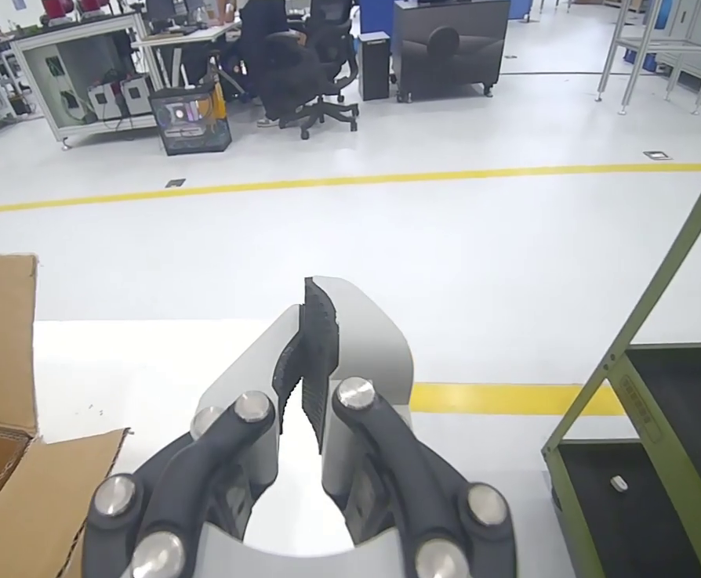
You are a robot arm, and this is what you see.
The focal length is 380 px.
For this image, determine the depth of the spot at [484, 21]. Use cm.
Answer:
297.0 cm
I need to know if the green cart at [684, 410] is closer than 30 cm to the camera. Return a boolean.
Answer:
False
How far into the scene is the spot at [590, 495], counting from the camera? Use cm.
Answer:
77.9 cm
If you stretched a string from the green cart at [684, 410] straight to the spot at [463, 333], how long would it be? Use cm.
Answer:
76.7 cm
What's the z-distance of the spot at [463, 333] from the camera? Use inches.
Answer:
51.8 in
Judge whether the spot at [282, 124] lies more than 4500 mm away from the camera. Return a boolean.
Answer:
False
